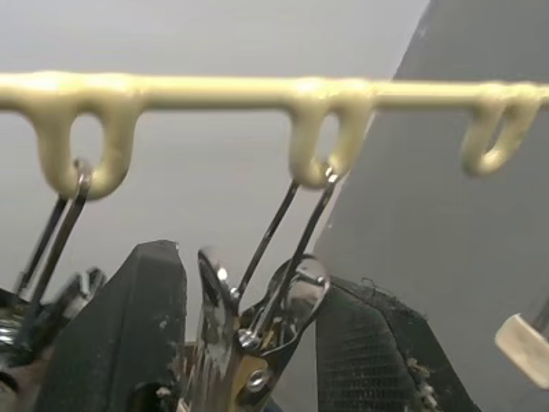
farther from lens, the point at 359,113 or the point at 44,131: the point at 359,113
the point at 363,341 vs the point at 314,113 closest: the point at 363,341
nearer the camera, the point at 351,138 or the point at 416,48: the point at 351,138
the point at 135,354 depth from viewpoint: 6.5cm
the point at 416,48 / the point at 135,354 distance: 79.0cm
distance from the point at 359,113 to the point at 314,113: 1.7cm
